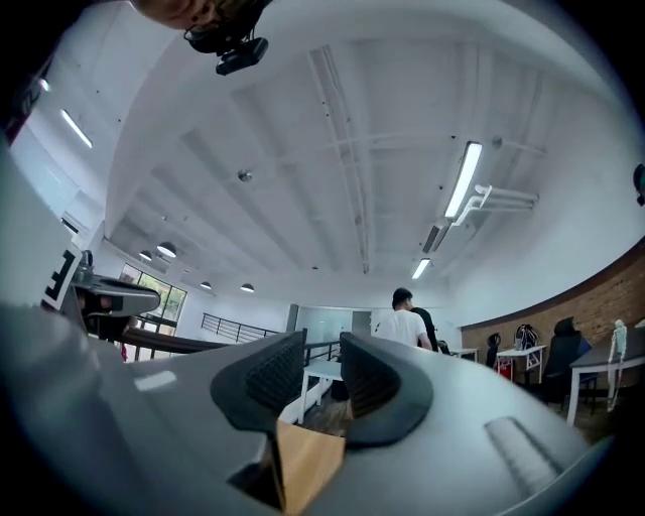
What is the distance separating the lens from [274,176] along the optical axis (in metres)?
2.359

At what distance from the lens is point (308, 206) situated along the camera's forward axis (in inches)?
116.32

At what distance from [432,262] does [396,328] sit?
338.2 cm

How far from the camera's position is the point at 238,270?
19.062ft

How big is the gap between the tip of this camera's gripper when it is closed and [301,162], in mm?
2558

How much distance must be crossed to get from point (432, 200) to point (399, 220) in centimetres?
75.9

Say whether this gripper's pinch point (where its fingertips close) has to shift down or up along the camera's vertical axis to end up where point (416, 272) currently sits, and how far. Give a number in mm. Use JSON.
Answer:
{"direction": "down", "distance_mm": 333}

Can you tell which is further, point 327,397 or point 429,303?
point 429,303

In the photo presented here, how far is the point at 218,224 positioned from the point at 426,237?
534.7cm

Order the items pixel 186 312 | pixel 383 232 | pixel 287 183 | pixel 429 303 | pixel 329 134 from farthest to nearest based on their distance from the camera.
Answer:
pixel 186 312 → pixel 429 303 → pixel 383 232 → pixel 287 183 → pixel 329 134

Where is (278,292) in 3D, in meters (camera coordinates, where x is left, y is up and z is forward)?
(1.701, -1.344, 5.586)

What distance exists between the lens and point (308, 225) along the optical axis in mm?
3317

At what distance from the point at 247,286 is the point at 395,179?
4.935m

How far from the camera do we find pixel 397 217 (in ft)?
9.084

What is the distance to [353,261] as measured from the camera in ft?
15.652

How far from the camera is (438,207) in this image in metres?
2.297

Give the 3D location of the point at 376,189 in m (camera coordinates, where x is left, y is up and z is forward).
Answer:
(-0.895, 1.139, 2.335)

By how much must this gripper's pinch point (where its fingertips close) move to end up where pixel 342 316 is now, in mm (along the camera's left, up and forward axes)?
(-722, -2165, 5306)

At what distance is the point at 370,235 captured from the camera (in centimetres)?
322.7

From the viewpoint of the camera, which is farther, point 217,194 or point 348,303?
point 348,303

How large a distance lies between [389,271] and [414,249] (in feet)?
4.986

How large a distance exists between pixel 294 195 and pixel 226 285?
5.653 meters

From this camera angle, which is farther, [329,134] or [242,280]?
[242,280]

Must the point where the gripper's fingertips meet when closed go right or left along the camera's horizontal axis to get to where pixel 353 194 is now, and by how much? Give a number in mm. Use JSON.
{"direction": "right", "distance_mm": 536}

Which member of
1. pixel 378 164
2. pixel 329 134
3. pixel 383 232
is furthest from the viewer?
pixel 383 232

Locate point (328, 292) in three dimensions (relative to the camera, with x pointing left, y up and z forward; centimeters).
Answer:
(-17.6, -123.7, 524.1)

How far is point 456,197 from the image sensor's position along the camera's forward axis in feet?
4.949
